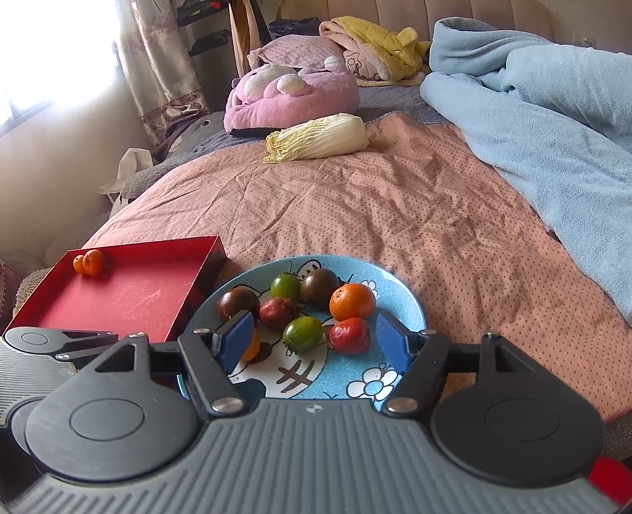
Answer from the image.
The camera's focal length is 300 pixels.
1. Range to the pink plush @ (273, 97)?
~63.9 centimeters
2. Check whether the width of the dark red fruit @ (350, 338) is under 5 centimeters.
yes
3. How far off is the light blue blanket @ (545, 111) from whoever took this picture?
~30.1 centimeters
